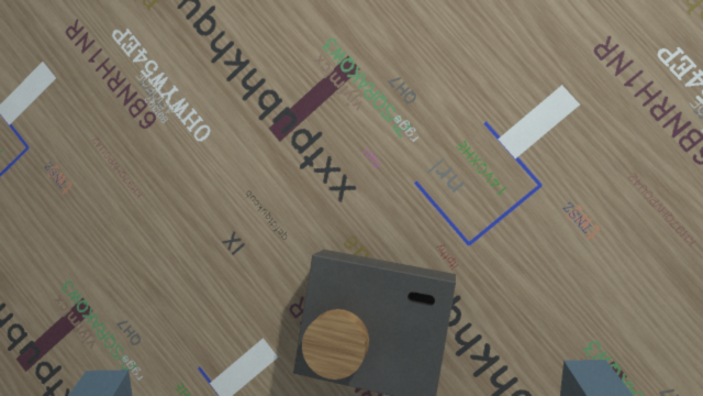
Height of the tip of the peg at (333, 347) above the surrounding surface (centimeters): 1.5
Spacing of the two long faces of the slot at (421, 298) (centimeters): 0.6
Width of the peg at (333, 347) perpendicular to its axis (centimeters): 3.2
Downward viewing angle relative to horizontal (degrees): 80
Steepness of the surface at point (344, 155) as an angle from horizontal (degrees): 0
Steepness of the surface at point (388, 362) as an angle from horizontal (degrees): 0
